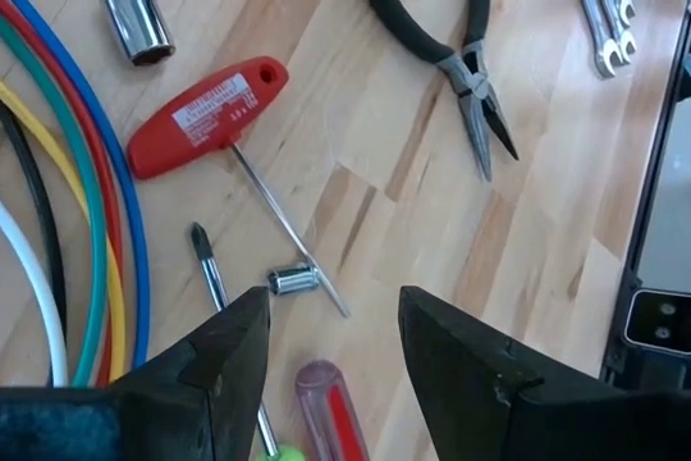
Prompt: Looking at the picture, is the red-handled driver seen at <204, 114> to the right or to the left of the fingertips?
A. right
B. left
Response: B.

Prompt: To get to the red-handled driver seen at <204, 114>, must the screwdriver seen at <330, 409> move right or left in the picture?
A. left
B. right
Response: A.

Prompt: To land on the screwdriver seen at <330, 409>, should the red-handled driver seen at <204, 114> move up or down on screen?
A. down
B. up
Response: A.

